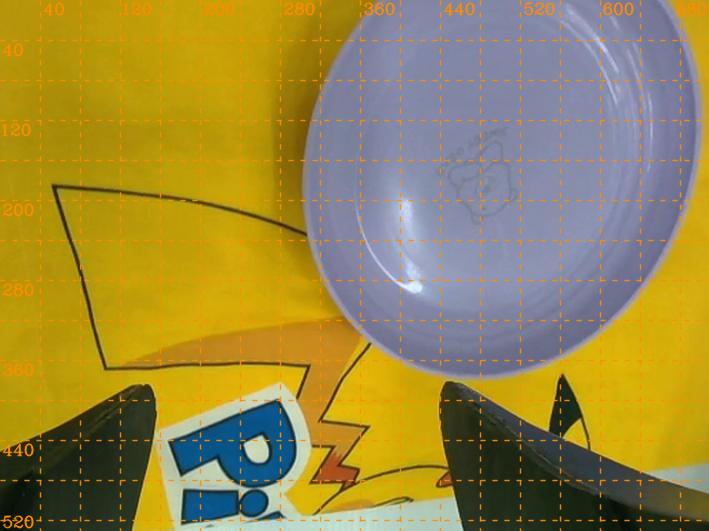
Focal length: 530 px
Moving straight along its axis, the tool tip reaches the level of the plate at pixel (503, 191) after 15cm.
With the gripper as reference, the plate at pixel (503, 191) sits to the right.
